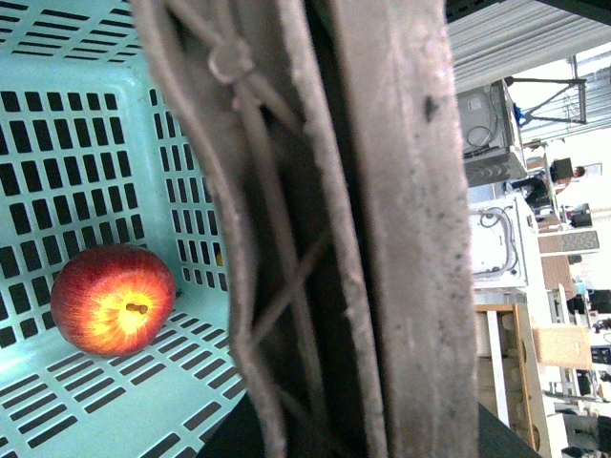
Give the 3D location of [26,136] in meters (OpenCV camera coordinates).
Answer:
(-0.098, -0.034, 0.132)

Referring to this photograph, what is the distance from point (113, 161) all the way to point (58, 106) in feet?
0.086

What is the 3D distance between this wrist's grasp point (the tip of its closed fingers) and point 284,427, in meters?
0.045

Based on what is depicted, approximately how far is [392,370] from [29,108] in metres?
0.148

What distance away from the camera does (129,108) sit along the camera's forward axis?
0.513 ft

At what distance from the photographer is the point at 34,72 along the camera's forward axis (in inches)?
5.20

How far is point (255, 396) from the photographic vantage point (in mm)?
60

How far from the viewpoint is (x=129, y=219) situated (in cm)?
16.0

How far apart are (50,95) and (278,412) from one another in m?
0.140

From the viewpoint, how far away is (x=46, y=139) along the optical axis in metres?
0.136

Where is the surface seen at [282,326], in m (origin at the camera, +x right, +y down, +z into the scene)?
(-0.004, 0.015, 0.062)

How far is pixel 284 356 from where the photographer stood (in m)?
0.062

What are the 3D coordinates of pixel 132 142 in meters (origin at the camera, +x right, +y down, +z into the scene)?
(-0.072, -0.038, 0.158)

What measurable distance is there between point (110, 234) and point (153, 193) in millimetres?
25

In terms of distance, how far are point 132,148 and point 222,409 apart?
0.110 metres

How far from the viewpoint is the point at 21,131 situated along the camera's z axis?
0.431ft

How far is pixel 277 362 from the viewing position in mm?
62

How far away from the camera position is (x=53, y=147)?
13.8cm
